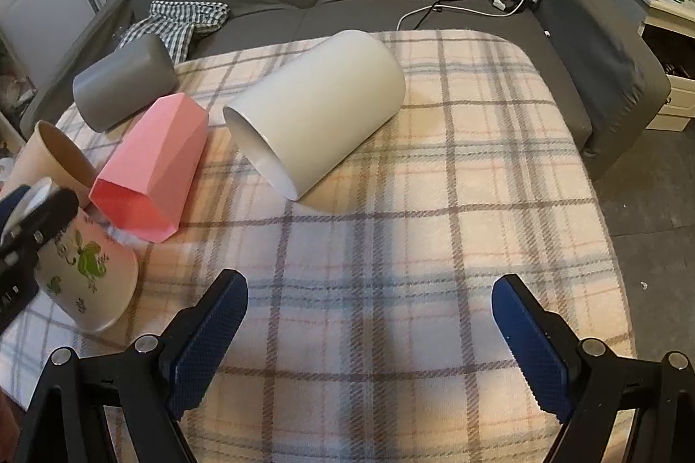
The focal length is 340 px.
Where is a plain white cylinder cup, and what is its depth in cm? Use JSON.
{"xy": [305, 116], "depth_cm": 16.9}
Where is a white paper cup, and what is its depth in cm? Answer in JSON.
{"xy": [88, 272], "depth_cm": 13.5}
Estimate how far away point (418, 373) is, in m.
0.145
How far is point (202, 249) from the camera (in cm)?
19.4
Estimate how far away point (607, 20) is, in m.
0.445
